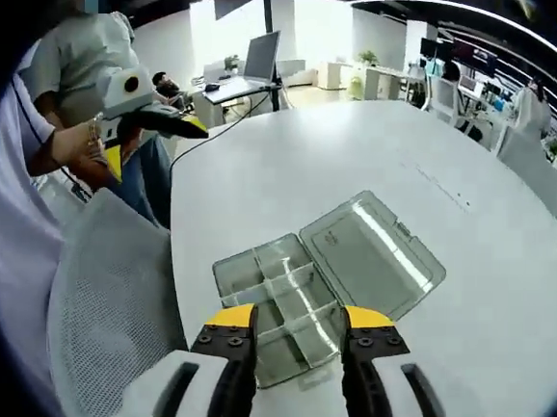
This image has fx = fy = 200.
Q1. what depth is the white tabletop at (x=354, y=167) at
A rough figure will do.
A1. ~44 cm

Q2. How far does the white tabletop at (x=354, y=167) sit from the spot at pixel (x=399, y=127)? A rough figure will do.
A2. ~39 cm

Q3. Need depth of the spot at pixel (x=399, y=127) from the camera. A rough figure will do.
A3. ~62 cm

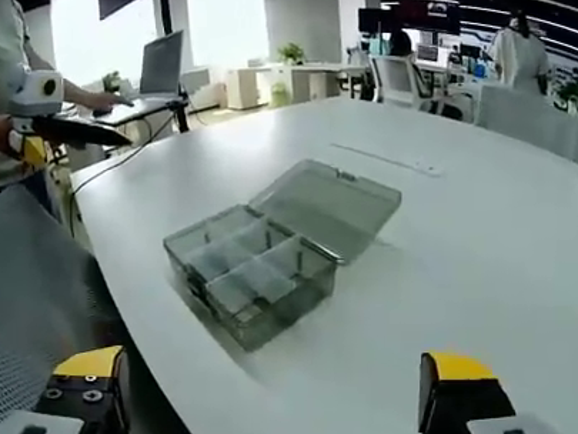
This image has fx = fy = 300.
Q4. what depth is the spot at pixel (x=46, y=257) at
A rough figure will do.
A4. ~27 cm

Q5. How far does the spot at pixel (x=4, y=229) sit from the spot at pixel (x=227, y=93)? A rough figure will do.
A5. ~495 cm

Q6. Need depth of the spot at pixel (x=291, y=430) from the camera. A rough figure will do.
A6. ~18 cm

